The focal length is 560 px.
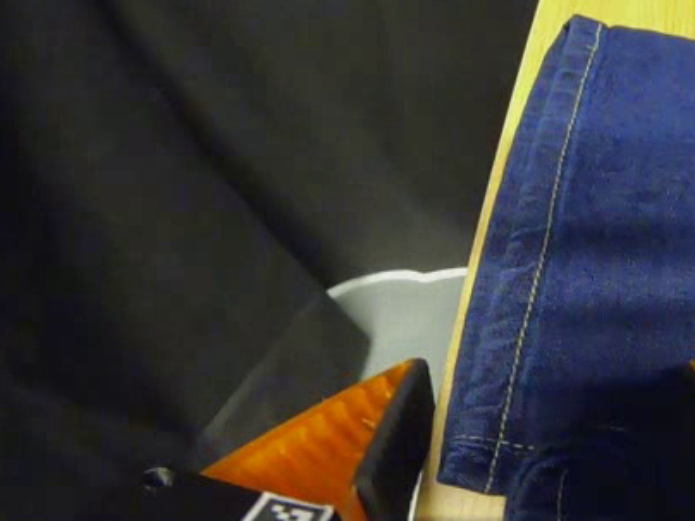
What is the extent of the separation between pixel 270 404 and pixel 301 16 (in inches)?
16.72

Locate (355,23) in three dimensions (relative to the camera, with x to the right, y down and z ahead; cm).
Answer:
(-0.5, -20.6, 39.7)

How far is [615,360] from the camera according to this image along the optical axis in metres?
0.125

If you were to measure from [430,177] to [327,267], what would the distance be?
0.187 meters

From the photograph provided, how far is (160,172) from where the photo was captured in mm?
457

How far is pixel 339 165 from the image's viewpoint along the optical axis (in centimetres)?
53.6

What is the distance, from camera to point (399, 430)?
12.2 cm

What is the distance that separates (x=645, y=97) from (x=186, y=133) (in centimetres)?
40.1

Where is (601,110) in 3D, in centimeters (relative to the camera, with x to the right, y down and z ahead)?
(8.0, -5.4, 15.6)

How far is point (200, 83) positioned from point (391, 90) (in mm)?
169

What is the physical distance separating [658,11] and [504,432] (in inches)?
7.85

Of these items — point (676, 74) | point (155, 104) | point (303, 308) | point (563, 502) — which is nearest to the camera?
point (563, 502)

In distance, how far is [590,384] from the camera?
0.409 ft

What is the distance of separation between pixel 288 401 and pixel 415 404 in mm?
485

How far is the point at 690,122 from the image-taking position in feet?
0.481

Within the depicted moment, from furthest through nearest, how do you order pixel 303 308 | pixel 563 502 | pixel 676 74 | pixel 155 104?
1. pixel 303 308
2. pixel 155 104
3. pixel 676 74
4. pixel 563 502

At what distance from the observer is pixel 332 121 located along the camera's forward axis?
1.605 ft

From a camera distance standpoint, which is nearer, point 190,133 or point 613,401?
point 613,401

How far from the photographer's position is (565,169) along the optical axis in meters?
0.150

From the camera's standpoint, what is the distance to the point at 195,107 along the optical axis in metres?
0.455

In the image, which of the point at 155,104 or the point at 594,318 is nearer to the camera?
the point at 594,318

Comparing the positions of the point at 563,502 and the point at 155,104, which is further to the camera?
the point at 155,104

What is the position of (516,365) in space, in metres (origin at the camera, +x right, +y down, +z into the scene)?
(0.040, 0.031, 0.131)
